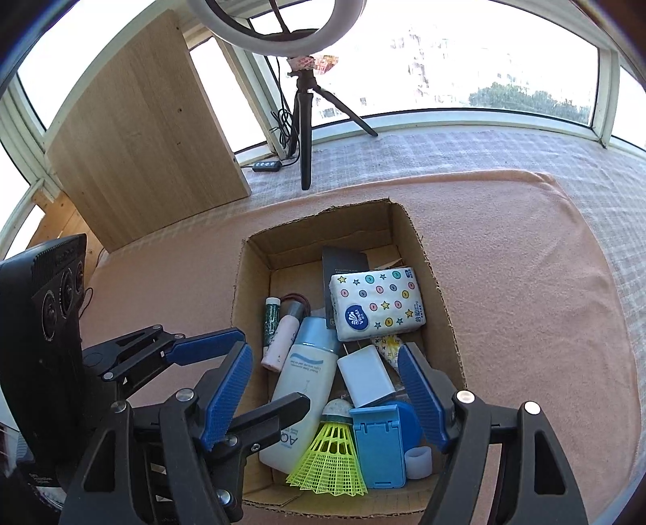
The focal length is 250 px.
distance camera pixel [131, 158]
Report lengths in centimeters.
34.7cm
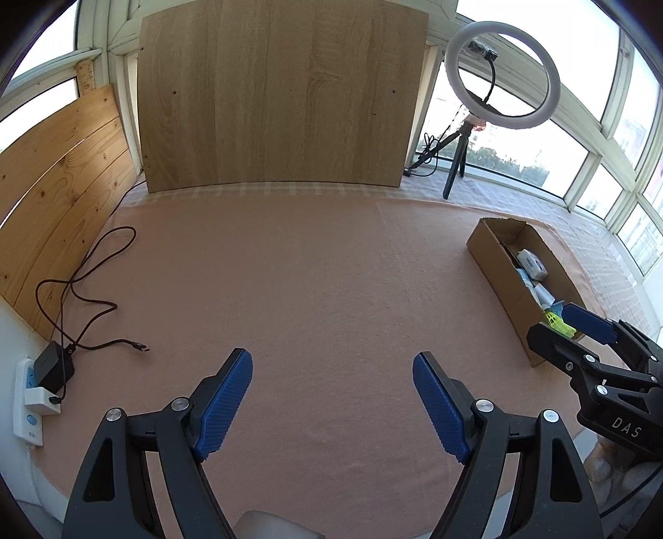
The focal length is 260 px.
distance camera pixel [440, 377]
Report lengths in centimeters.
8.5cm
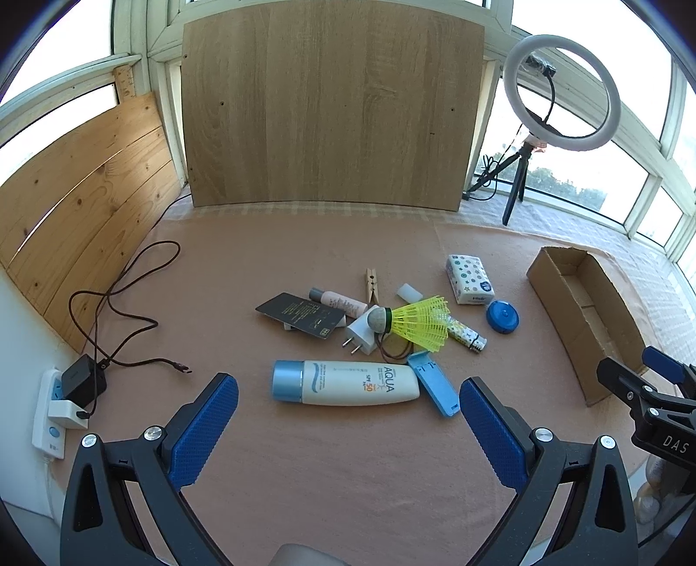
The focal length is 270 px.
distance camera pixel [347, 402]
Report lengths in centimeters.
23.9cm
